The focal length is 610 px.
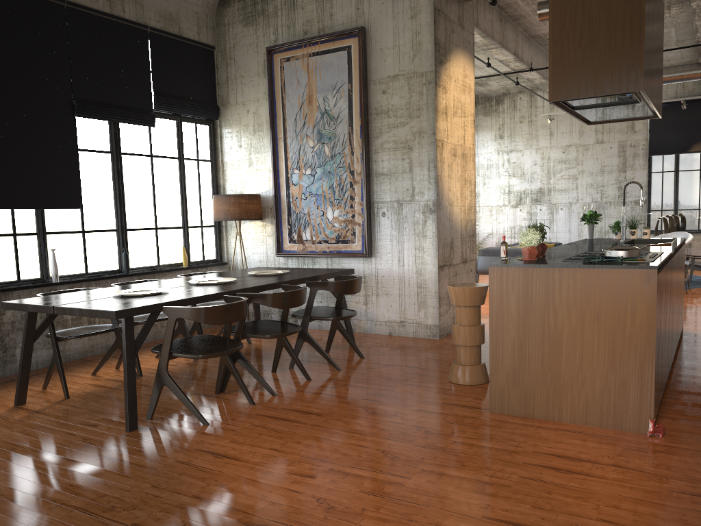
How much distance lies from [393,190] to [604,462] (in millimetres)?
5026

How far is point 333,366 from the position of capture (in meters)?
6.70

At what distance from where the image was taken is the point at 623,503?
3471 millimetres

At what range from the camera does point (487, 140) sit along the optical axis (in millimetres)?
18811

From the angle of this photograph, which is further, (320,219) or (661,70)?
(320,219)

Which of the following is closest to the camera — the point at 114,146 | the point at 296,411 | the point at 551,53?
the point at 551,53

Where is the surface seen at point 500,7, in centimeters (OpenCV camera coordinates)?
(266, -487, 1074)

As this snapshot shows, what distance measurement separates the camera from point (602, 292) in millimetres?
4567

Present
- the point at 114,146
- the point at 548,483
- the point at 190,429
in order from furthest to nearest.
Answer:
the point at 114,146 > the point at 190,429 > the point at 548,483

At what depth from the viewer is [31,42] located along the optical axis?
7052 mm

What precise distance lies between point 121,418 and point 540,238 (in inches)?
158

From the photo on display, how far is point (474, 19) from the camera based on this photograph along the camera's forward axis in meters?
9.81

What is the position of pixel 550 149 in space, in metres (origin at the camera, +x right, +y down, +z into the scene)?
(5.88, -3.91, 17.87)

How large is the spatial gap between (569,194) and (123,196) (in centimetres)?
1348

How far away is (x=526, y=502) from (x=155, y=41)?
310 inches

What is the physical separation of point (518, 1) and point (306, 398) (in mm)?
8289

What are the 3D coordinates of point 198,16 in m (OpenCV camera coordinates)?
(-2.32, -4.06, 9.25)

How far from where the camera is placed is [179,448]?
14.9 feet

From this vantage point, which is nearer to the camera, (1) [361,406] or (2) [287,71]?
(1) [361,406]

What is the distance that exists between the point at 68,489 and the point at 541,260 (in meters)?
3.94

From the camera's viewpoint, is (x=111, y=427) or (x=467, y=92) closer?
(x=111, y=427)

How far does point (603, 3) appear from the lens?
14.4 feet

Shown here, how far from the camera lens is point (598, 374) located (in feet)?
15.2
